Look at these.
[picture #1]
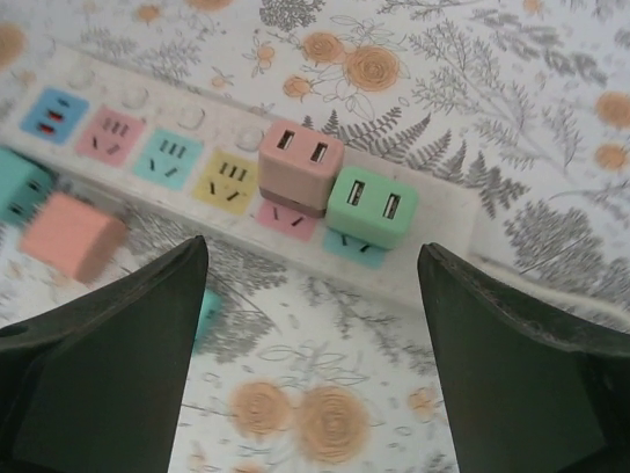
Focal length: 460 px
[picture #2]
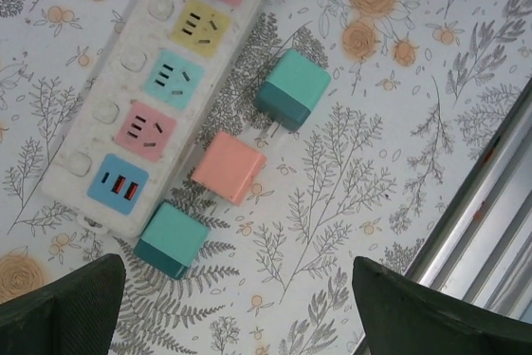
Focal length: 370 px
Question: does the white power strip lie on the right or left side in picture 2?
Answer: left

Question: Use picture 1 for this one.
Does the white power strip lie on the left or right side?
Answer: right

